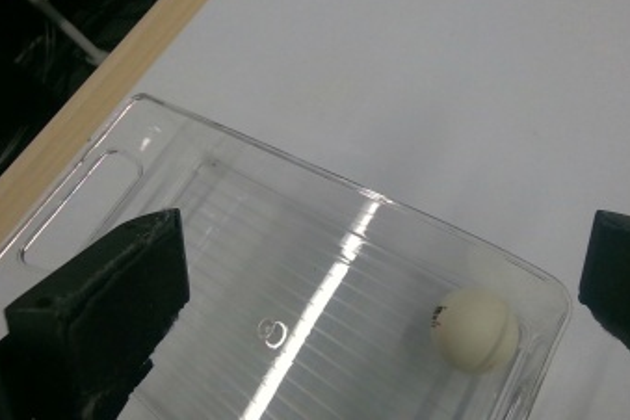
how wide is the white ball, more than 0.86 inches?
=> Yes
